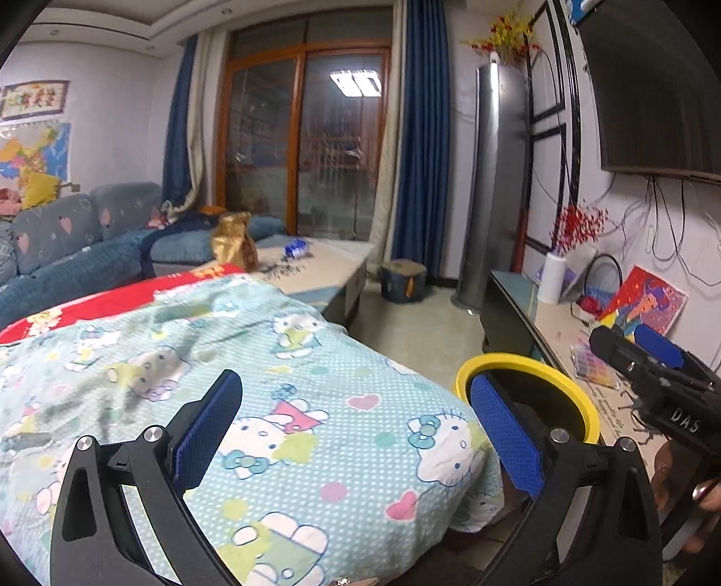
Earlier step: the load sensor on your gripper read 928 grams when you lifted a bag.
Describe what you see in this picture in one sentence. A living room with a cartoon-cat patterned cover in the foreground, a blue sofa, glass doors with blue curtains, a tall silver air conditioner, and a wall-mounted TV above a long cabinet, with gripper jaws in front.
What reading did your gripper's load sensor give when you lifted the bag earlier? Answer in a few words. 928 grams
Estimate depth: the blanket at [285, 390]. Round it. Write numbers in words. Thirty centimetres
Give an estimate of the distance between the blanket at [285, 390] and the blue wrapper at [296, 247]. Round it. Write numbers in words. One hundred fifteen centimetres
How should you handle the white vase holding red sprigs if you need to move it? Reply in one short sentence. Grip the vase gently around its body and keep it upright so it doesn't tip over.
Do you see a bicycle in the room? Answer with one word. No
